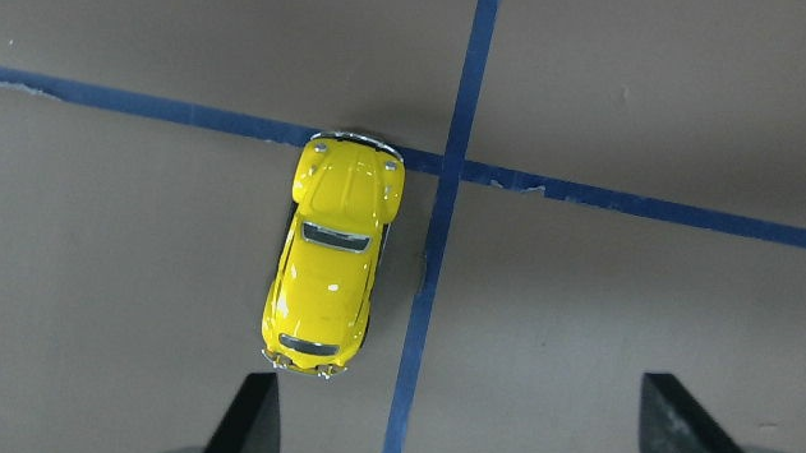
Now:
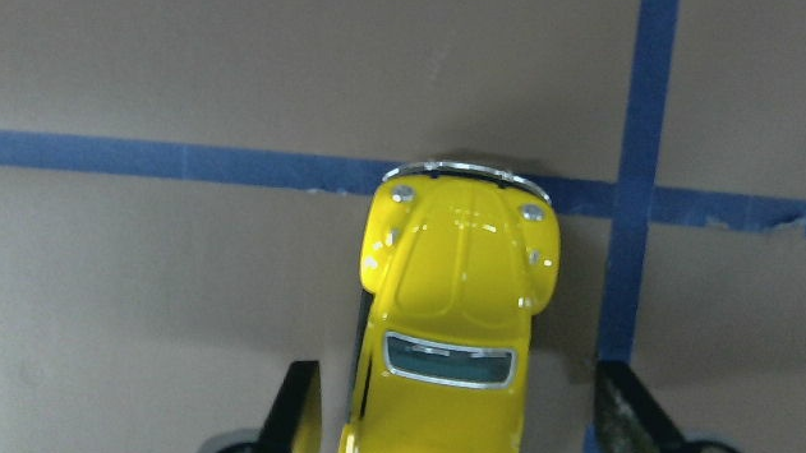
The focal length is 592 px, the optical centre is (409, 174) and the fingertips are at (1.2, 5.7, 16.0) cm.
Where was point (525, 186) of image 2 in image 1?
[390, 151]
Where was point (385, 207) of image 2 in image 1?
[309, 154]
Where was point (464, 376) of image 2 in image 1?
[342, 246]
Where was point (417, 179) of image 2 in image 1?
[329, 140]
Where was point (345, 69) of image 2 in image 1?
[294, 71]
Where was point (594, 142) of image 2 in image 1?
[433, 130]
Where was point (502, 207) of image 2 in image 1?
[375, 161]
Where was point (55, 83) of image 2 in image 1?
[114, 57]
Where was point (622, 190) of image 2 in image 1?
[446, 160]
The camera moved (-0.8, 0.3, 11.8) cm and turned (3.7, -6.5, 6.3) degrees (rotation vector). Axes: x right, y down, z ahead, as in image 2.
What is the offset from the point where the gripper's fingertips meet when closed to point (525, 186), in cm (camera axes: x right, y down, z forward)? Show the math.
In image 1: (390, 151)
Lens distortion: small
With the camera's turn undone = (390, 151) rotated by (-3.7, 6.5, -6.3) degrees = (457, 188)
Parallax in x = 457 − 525 = -68 px
Pixels from centre = 457 − 409 = 48 px
Depth = (focal length × move right − pixels from centre × move ahead) / parallax = (592 × (-0.8) − 48 × 11.8) / (-68) = (-473.6 − 566.4) / (-68) = -1040 / (-68) = 15.3 cm
Right of the camera = (x − centre x) × depth / focal length = (525 − 409) × 15.3 / 592 = 3.0 cm
Down from the camera = (y − centre y) × depth / focal length = (186 − 174) × 15.3 / 592 = 0.3 cm
Offset = (right, down, depth) − fingertips = (3.0, 0.3, 15.3) − (1.2, 5.7, 16.0) = (1.8, -5.4, -0.7) cm
Between the fingers? no
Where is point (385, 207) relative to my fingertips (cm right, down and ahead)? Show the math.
In image 1: (309, 154)
Lens distortion: small
With the camera's turn undone = (309, 154) rotated by (-3.7, 6.5, -6.3) degrees = (377, 200)
Parallax in x = 377 − 385 = -8 px, too small to triangulate
Estimated depth ≈ 14.3 cm
Right of the camera = (x − centre x) × depth / focal length = (385 − 409) × 14.3 / 592 = -0.6 cm
Down from the camera = (y − centre y) × depth / focal length = (207 − 174) × 14.3 / 592 = 0.8 cm
Offset = (right, down, depth) − fingertips = (-0.6, 0.8, 14.3) − (1.2, 5.7, 16.0) = (-1.8, -4.9, -1.7) cm
Between the fingers? no
